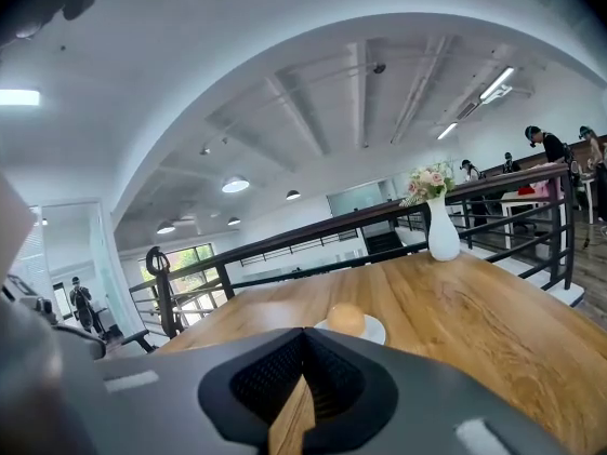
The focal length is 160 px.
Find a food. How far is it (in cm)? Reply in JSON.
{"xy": [346, 319], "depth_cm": 26.3}
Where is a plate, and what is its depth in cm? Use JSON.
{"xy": [374, 332], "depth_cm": 25.9}
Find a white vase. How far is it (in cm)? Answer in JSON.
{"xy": [445, 243], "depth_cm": 42.1}
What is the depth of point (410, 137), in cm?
464.2
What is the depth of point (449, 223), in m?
0.411
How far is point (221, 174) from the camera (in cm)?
462.3
